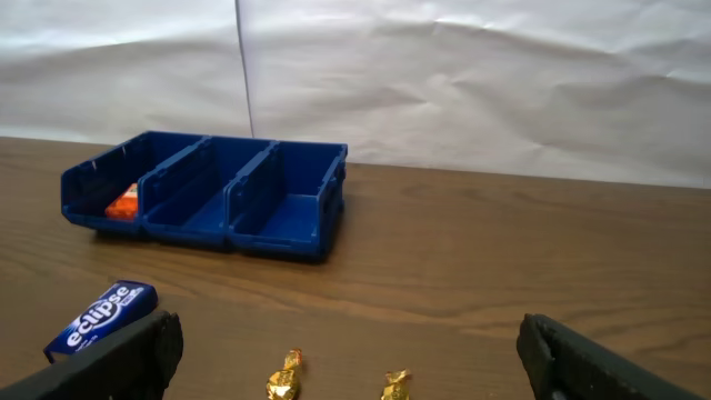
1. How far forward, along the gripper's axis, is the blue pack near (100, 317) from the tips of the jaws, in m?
Roughly 0.131 m.
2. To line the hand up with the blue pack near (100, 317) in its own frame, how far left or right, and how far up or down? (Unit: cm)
Go 20.2 cm left and 13.9 cm down.
